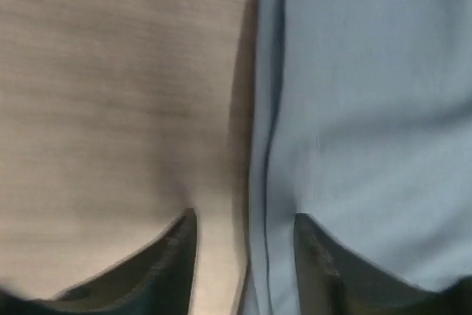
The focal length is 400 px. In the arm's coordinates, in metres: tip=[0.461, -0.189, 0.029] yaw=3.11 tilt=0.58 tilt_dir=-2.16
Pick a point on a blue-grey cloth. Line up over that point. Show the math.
Blue-grey cloth: pixel (417, 125)
Going straight down, the gripper lands at: (239, 205)
Gap right in the picture ≈ 0.077 m
Gap up in the picture ≈ 0.026 m
Picture right, in the arm's axes = (cos(yaw), sin(yaw)) = (cos(3.11), sin(3.11)) = (-1.000, 0.032)
Picture up, in the arm's axes = (-sin(yaw), cos(yaw)) = (-0.032, -1.000)
Move = gap right * picture right + gap up * picture up = 0.077 * (-1.000, 0.032) + 0.026 * (-0.032, -1.000) = (-0.078, -0.024) m
Target = tip + move = (0.461, -0.189) + (-0.078, -0.024) = (0.383, -0.213) m
Distance to move = sqrt((-0.078)^2 + (-0.024)^2) = 0.082 m
Lined up before the move (within 0.02 m)? 0.082 >= 0.02, so no
